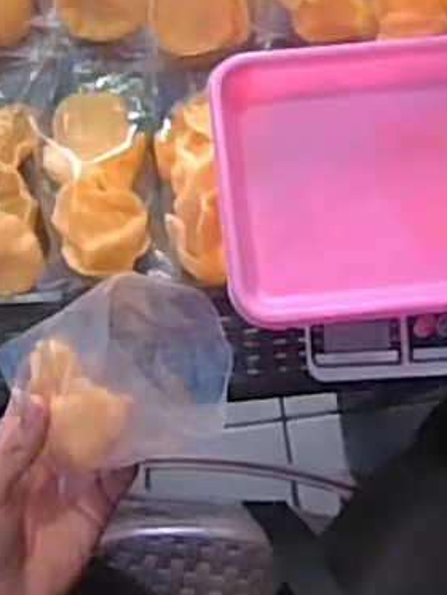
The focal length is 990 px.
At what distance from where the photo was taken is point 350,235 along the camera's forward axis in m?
0.678

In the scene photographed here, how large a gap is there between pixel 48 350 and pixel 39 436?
4.7 cm

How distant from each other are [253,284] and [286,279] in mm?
47

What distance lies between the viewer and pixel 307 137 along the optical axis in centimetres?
66.7

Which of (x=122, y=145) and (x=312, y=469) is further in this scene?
(x=312, y=469)

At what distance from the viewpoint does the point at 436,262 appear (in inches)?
26.72

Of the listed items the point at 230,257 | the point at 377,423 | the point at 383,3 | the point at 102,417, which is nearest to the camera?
the point at 102,417

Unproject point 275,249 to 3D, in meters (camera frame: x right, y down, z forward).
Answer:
(0.035, -0.033, 0.673)

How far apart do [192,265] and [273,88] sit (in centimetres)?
13.1

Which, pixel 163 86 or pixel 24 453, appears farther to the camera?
pixel 163 86

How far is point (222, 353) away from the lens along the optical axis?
440mm

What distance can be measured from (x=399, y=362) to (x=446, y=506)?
0.100 meters

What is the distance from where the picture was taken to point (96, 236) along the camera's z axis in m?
0.657

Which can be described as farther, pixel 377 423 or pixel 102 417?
pixel 377 423

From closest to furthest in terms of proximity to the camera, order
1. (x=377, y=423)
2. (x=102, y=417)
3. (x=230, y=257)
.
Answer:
(x=102, y=417), (x=230, y=257), (x=377, y=423)

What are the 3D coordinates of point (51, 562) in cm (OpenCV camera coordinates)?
(-9.7, 14.9, 56.5)

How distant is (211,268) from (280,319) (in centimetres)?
6.1

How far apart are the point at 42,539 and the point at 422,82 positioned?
0.382 metres

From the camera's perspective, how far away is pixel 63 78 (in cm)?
71.1

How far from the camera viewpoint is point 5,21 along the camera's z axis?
69.9cm

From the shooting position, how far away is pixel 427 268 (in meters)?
0.678

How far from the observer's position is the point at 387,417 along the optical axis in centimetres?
112.2

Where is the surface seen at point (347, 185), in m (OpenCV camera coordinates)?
(0.085, -0.077, 0.676)
